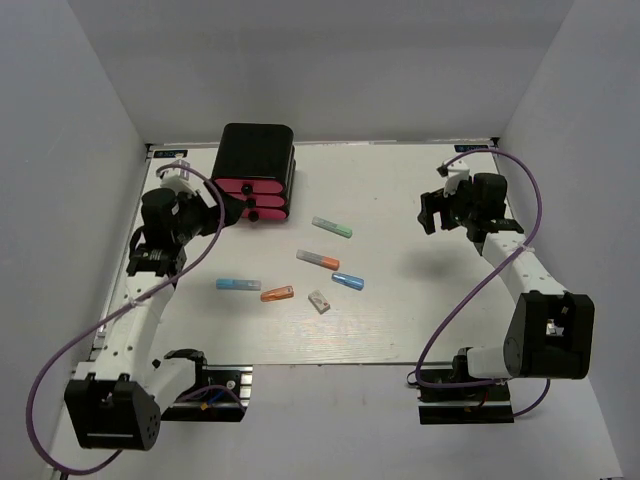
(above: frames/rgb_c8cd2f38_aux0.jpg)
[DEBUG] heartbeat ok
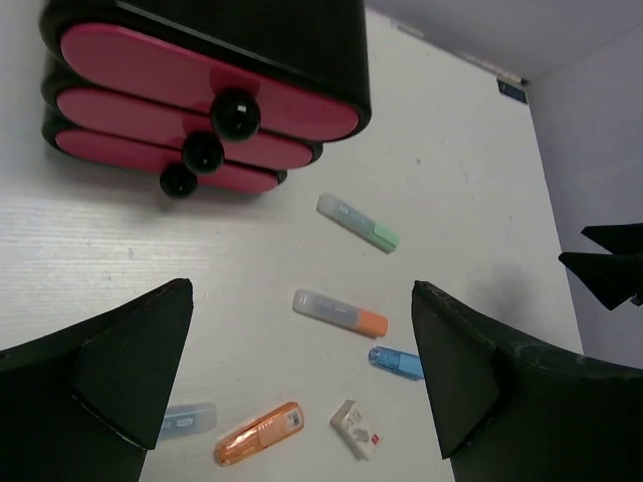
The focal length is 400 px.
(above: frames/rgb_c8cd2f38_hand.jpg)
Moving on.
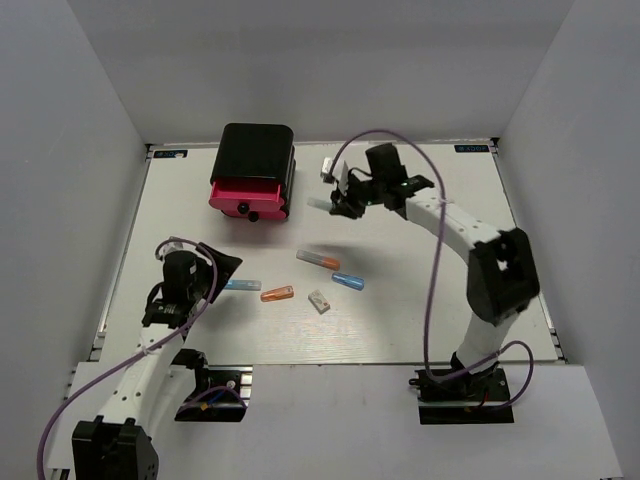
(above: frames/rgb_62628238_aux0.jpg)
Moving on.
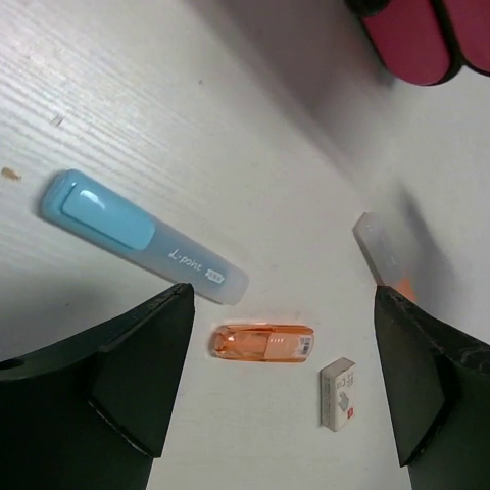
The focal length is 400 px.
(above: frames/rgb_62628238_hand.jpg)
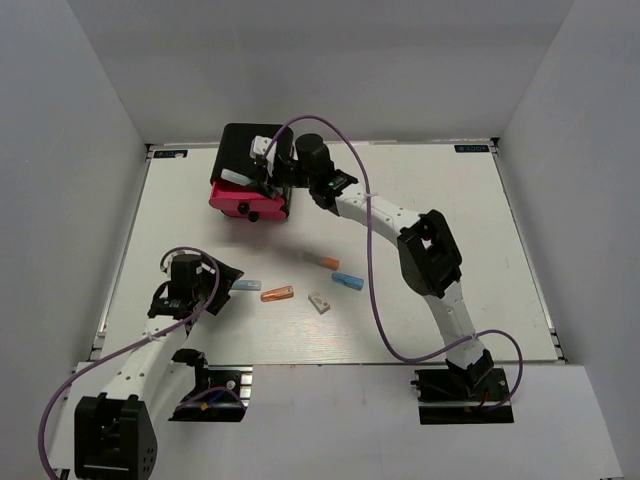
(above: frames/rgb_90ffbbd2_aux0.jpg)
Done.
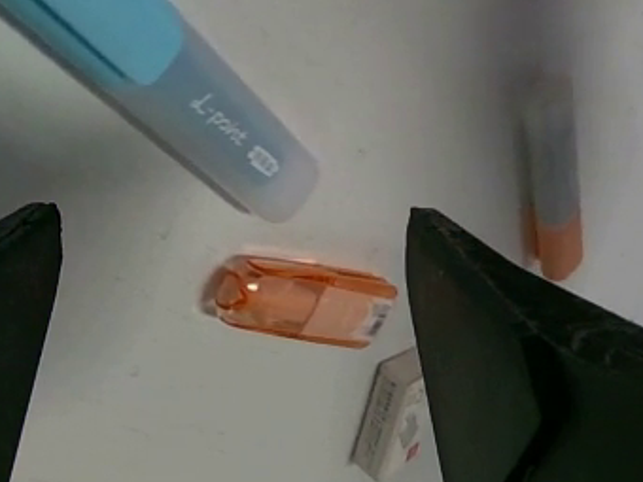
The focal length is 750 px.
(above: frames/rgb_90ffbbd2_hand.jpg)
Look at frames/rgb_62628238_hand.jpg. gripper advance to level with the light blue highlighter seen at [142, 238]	0.042 meters
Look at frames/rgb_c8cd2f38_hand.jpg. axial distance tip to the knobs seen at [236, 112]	0.120 meters
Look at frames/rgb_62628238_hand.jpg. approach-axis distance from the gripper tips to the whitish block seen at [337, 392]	0.036 meters
